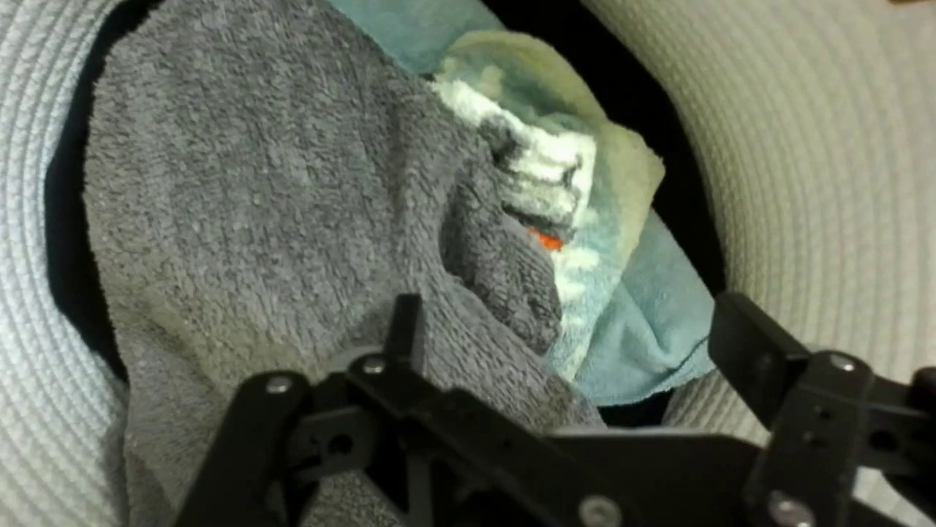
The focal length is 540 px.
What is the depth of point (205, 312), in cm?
18.1
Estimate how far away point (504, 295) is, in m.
0.183
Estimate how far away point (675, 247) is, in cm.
27.7
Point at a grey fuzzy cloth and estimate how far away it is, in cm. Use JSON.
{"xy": [290, 195], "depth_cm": 18.0}
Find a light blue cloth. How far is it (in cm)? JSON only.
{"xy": [648, 350], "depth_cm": 28.0}
